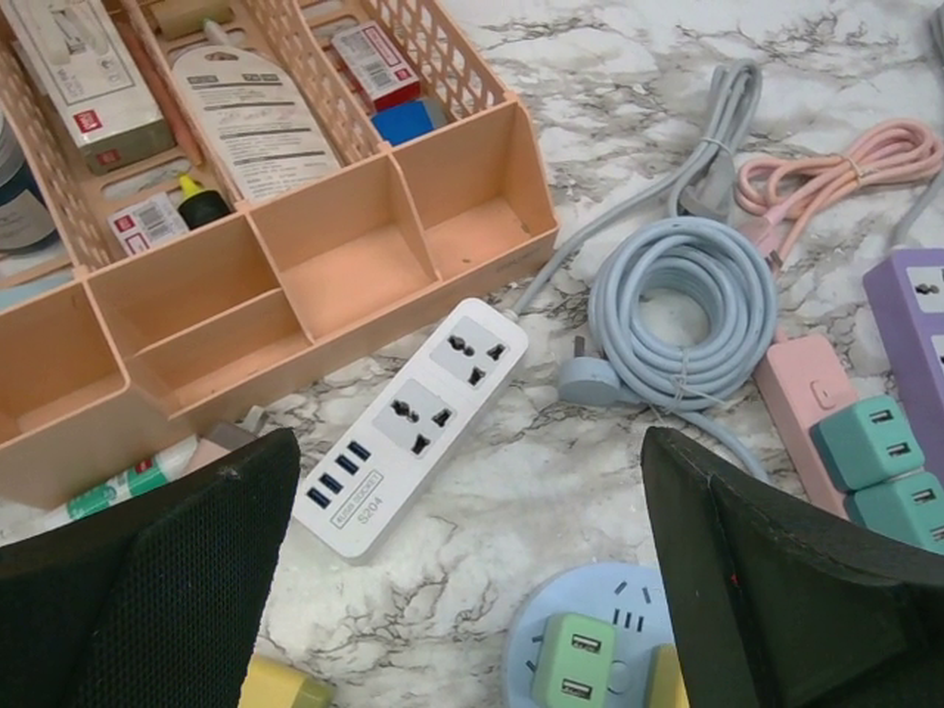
If this image were shown on a transparent display and viewed from its front, is the yellow plug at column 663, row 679 to the left or right of the white power strip at column 372, row 472?
right

If the white power strip at column 372, row 472 and the pink power strip at column 801, row 376 traded places, would the pink power strip at column 801, row 376 then be on the left or right of the white power strip at column 372, row 472 in the photo?
left

To get the pink power strip at column 801, row 376 out of the picture by the longest sideways route, do I slide it right or left?
left

Laying a cloth over one half of the frame, left or right, which half leaves the yellow plug covered?
right

Counting pixel rows from the top of the image, which of the pink power strip at column 801, row 376 or the yellow plug has the lower row index?
the pink power strip

